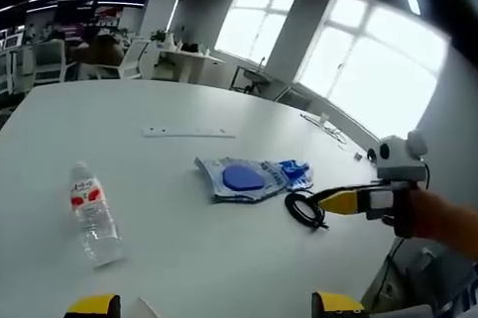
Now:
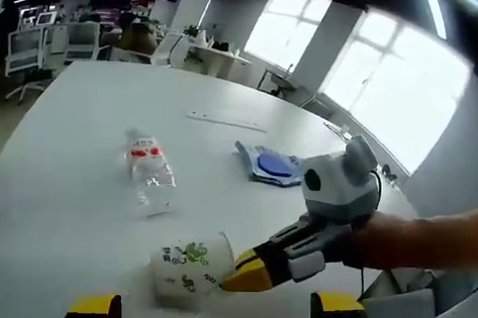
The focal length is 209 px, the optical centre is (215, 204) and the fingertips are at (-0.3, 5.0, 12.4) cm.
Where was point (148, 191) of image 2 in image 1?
[91, 242]
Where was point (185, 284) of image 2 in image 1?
out of view
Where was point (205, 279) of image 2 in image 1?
out of view
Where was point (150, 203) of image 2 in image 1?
[95, 255]
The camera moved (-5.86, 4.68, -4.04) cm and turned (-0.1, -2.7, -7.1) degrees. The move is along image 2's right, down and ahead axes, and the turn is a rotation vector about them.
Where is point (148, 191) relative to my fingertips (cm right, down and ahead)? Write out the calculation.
Same point in image 1: (91, 242)
Lens distortion: too large to triangulate
Depth by eye ≈ 27.3 cm
Right of the camera ≈ -9.2 cm
Down from the camera ≈ -1.7 cm
From the fingertips = (right, down, depth) − fingertips = (-9.2, -1.7, 27.3) − (-0.3, 5.0, 12.4) = (-8.9, -6.7, 14.9) cm
Would the fingertips close on that exact spot? no
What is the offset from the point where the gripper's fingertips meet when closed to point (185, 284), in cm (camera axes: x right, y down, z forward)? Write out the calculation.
Same point in image 1: out of view, so can't triangulate
Depth by eye ≈ 18.6 cm
Right of the camera ≈ -2.8 cm
Down from the camera ≈ 7.6 cm
From the fingertips = (right, down, depth) − fingertips = (-2.8, 7.6, 18.6) − (-0.3, 5.0, 12.4) = (-2.5, 2.6, 6.2) cm
Would the fingertips close on that exact spot? no
